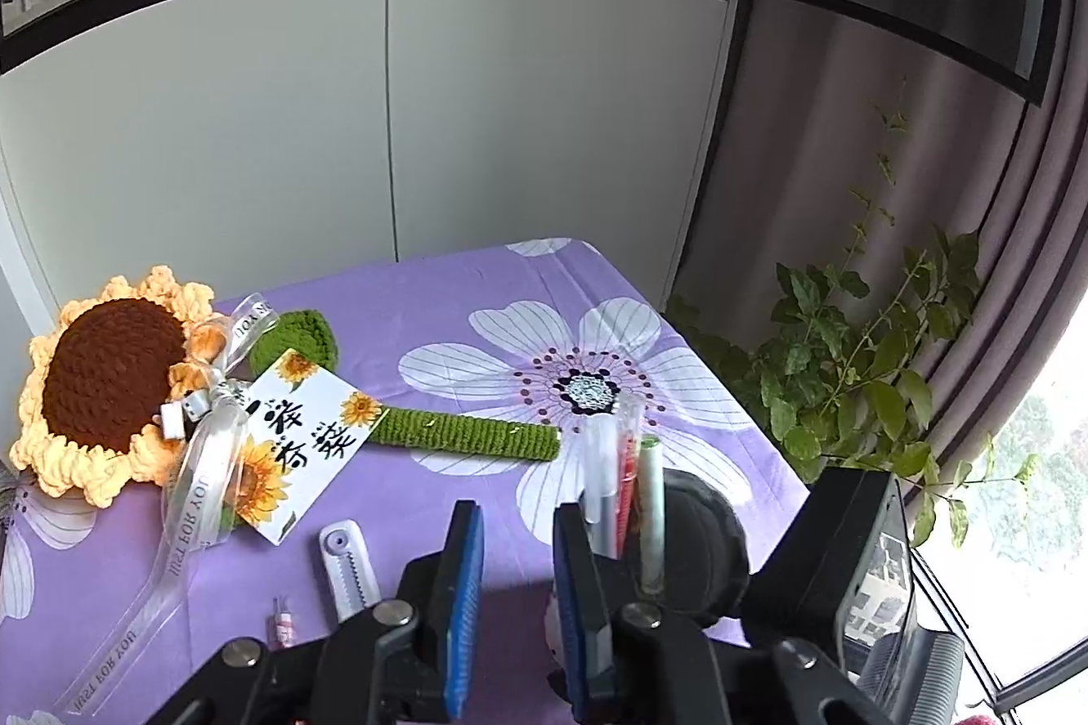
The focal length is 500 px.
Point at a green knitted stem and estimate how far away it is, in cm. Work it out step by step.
Pixel: (428, 430)
Edge pixels: (377, 424), (559, 445)
Apparent size = √((559 − 377)² + (445 − 424)²) = 183 px
True size ≈ 11.5 cm
Distance = focal length × true size / apparent size = 500 × 11.5 / 183 = 31.4 cm
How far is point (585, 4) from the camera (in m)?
0.529
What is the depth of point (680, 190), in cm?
83.4
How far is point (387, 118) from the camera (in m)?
0.555
